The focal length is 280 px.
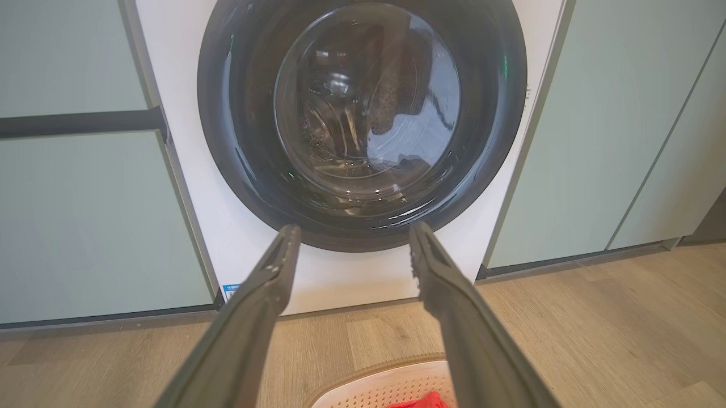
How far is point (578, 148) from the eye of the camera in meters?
0.59

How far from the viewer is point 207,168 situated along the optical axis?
42.9cm

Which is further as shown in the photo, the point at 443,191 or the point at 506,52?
the point at 443,191

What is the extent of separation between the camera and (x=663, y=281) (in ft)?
2.63

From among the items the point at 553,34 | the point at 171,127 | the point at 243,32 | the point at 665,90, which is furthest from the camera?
the point at 665,90

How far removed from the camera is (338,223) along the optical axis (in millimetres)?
499

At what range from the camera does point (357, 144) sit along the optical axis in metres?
0.48

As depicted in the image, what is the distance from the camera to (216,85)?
0.35 m

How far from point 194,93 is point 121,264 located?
0.36m

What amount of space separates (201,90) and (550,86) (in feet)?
1.89

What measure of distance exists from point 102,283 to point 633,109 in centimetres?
115.2

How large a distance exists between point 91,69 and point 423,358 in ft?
2.04

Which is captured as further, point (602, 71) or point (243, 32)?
point (602, 71)

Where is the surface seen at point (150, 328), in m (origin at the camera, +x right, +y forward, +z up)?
(-0.495, 0.629, -0.308)

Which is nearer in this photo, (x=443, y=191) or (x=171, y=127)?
(x=171, y=127)

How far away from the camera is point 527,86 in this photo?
473mm

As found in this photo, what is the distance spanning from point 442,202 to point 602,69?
0.40 m

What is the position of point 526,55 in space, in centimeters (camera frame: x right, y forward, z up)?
(24.8, 41.1, 21.5)

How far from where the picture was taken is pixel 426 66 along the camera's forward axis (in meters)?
0.43

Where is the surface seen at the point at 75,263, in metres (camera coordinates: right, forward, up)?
(-0.520, 0.479, -0.121)

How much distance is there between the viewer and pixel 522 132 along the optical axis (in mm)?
516

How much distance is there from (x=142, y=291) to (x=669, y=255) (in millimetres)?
1552

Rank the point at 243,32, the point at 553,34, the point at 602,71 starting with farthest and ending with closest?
the point at 602,71, the point at 553,34, the point at 243,32
